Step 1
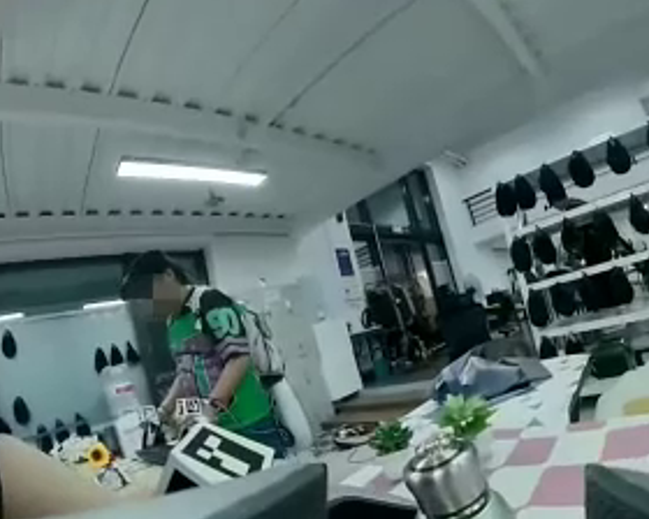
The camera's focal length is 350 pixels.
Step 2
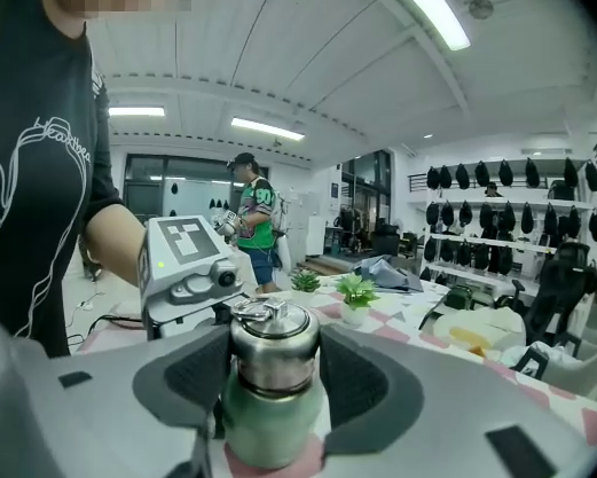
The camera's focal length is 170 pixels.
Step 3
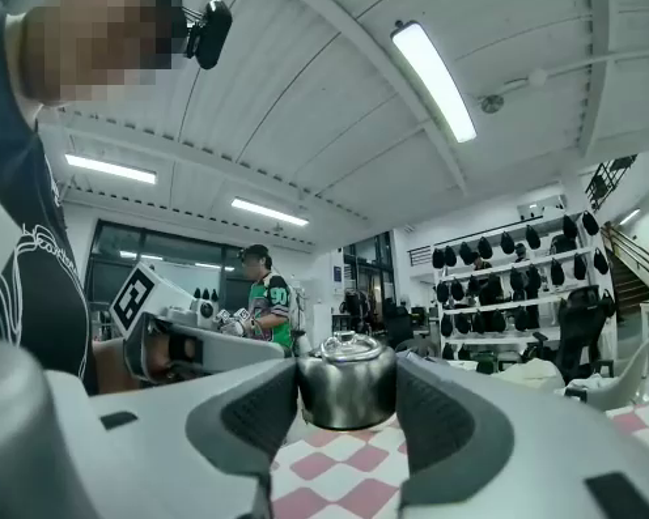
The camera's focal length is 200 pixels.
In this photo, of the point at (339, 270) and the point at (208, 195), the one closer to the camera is the point at (208, 195).
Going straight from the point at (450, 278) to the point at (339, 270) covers 3.59 metres.
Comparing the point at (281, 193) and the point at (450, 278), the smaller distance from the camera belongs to the point at (450, 278).
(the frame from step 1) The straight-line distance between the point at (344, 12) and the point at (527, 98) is 1.79 metres.
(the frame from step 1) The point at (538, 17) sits 1.97 metres from the camera.
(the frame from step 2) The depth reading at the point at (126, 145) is 2.48 metres.
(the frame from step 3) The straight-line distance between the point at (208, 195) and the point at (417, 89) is 3.10 metres.
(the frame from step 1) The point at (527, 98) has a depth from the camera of 2.65 metres.
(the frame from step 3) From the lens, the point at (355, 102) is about 1.51 metres away.
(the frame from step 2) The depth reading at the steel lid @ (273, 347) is 0.08 metres.
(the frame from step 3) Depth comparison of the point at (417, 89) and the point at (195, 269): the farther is the point at (195, 269).
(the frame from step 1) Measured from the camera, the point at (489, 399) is 1.04 metres away.
